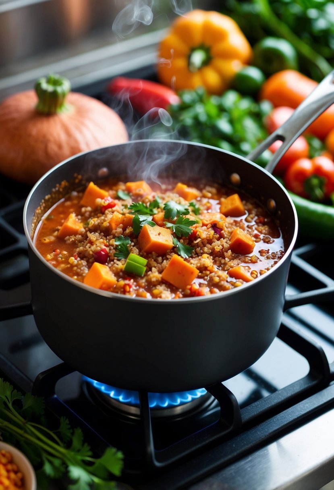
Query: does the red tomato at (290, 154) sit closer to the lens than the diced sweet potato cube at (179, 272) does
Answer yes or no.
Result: no
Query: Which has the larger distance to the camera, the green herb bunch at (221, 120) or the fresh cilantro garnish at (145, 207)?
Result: the green herb bunch
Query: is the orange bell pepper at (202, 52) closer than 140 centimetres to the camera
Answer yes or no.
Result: yes
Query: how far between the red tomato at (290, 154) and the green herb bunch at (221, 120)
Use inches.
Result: 2.9 inches
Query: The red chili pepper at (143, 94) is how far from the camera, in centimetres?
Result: 89.4 centimetres
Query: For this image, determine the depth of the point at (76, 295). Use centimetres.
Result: 56.0 centimetres
